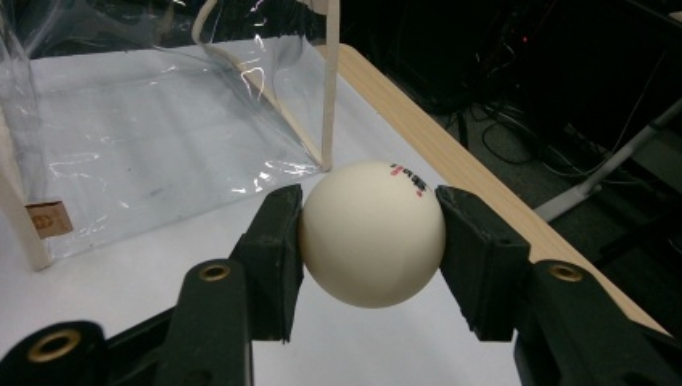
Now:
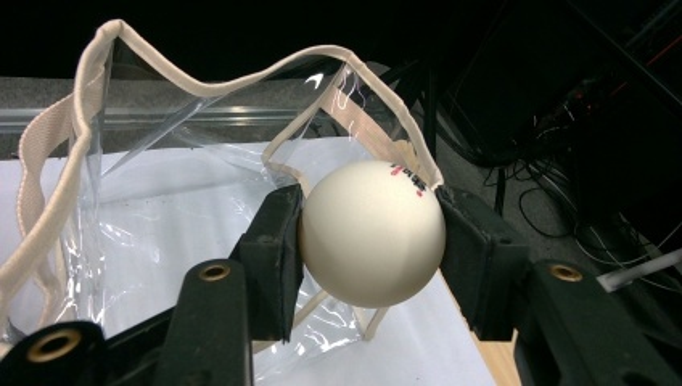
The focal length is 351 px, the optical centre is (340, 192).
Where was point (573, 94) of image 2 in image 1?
[507, 28]
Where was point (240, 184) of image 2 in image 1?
[181, 76]
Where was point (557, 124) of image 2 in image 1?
[500, 63]
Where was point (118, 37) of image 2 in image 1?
out of view
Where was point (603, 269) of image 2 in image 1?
[572, 181]
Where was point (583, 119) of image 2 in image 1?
[522, 52]
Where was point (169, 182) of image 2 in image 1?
[106, 75]
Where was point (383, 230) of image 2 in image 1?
moved
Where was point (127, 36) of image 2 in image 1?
out of view
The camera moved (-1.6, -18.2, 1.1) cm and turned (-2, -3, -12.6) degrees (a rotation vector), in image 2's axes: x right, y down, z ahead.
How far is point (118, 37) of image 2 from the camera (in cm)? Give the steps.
In image 1: out of view, so can't triangulate
Estimated depth ≈ 21.6 cm
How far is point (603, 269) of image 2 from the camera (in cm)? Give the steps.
In image 1: (572, 181)
Lens distortion: small
Without the rotation = (572, 181) rotated by (2, 3, 12.6) degrees = (597, 223)
Shift in y = 223 - 269 = -46 px
Pixels from centre = 223 - 192 = 31 px
Depth = (focal length × move down - pixels from centre × move ahead) / shift = (351 × (-18.2) - 31 × 1.1) / (-46) = (-6388.2 - 34.1) / (-46) = -6422.3 / (-46) = 139.6 cm
